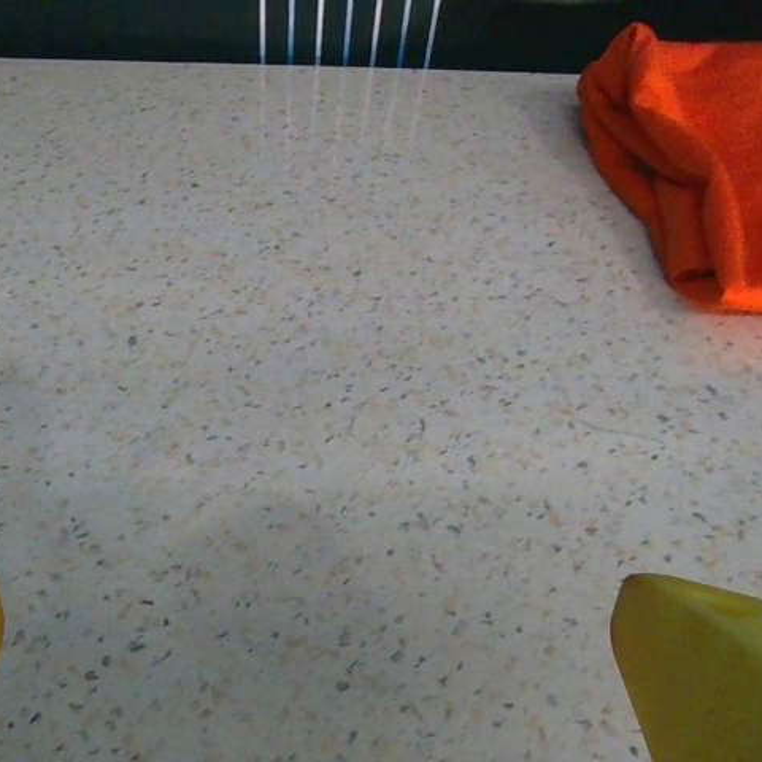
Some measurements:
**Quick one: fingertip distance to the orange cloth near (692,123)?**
12.6 in.

